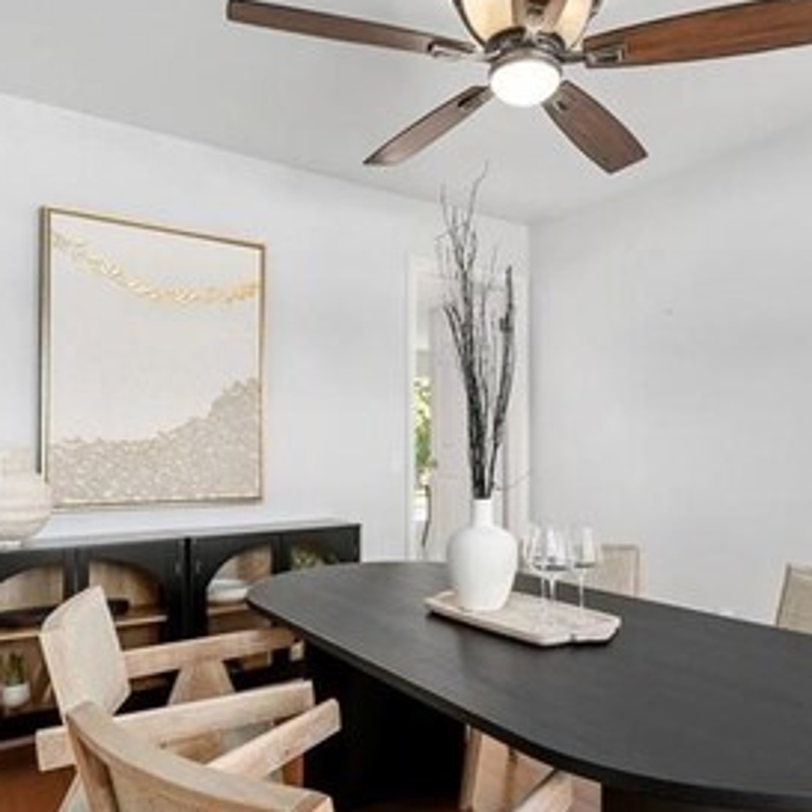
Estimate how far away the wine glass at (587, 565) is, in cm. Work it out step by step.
Opposite edges: (588, 526), (585, 607)
Real span ≈ 18.1 cm
Span in pixels = √((588 - 585)² + (607 - 526)²) = 81 px
Focal length ≈ 730 px
Distance = focal length × real span / span in pixels = 730 × 18.1 / 81 = 163.1 cm
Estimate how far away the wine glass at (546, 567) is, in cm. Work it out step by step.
Opposite edges: (540, 524), (552, 611)
Real span ≈ 20.0 cm
Span in pixels = √((552 - 540)² + (611 - 524)²) = 88 px
Distance = focal length × real span / span in pixels = 730 × 20.0 / 88 = 165.9 cm
